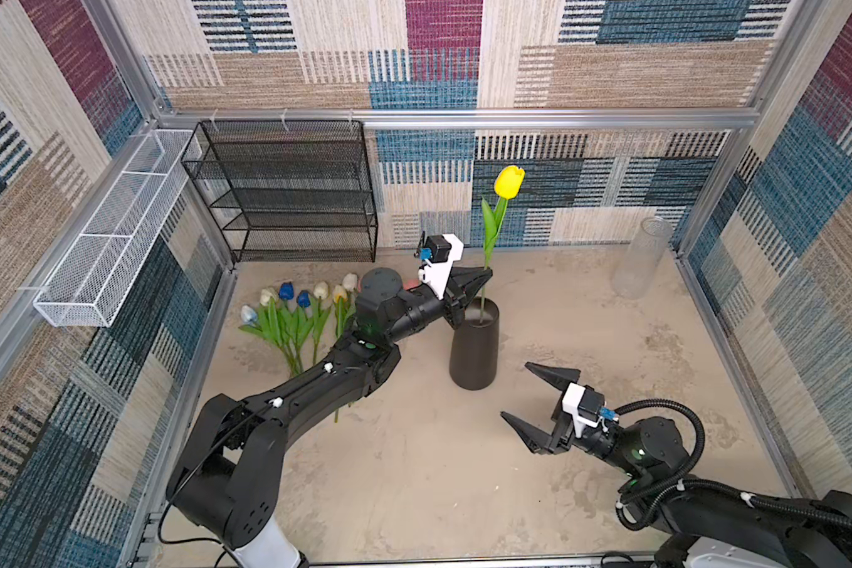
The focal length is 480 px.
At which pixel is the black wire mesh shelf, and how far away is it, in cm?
(278, 197), 113.9 cm
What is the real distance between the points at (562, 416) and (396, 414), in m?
0.38
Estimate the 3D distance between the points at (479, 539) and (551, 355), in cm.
41.0
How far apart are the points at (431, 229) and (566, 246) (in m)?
0.37
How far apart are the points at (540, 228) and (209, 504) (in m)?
1.00
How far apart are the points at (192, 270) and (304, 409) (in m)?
0.74
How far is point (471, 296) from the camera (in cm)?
75.7
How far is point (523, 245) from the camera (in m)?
1.29
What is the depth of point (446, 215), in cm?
120.5
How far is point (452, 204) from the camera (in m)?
1.18
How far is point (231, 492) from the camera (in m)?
0.46
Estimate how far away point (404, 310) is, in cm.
67.5
